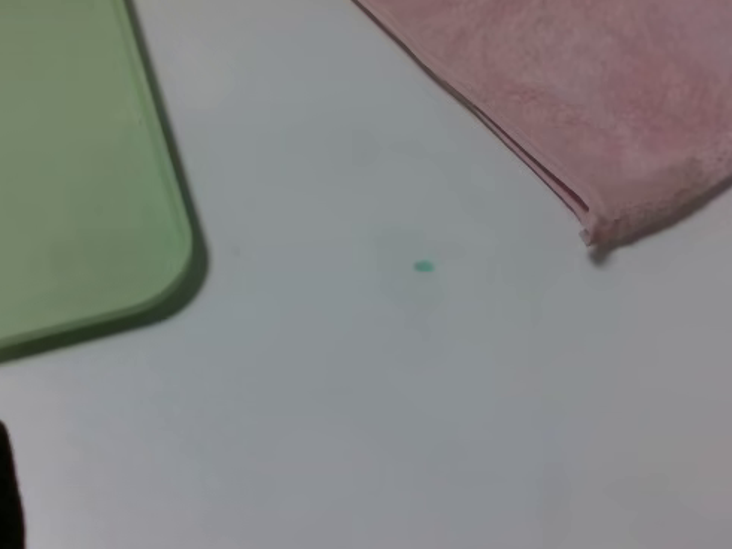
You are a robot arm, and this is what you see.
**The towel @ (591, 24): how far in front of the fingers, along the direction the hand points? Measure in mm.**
401 millimeters.

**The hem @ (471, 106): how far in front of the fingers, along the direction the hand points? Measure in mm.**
357 millimeters.

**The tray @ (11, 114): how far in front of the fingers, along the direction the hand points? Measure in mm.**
335 millimeters.

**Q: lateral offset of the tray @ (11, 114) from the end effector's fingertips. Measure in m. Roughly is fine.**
Left 0.17 meters.

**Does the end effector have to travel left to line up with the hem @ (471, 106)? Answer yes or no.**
No.

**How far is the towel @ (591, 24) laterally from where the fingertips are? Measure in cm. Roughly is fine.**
Right 13 centimeters.

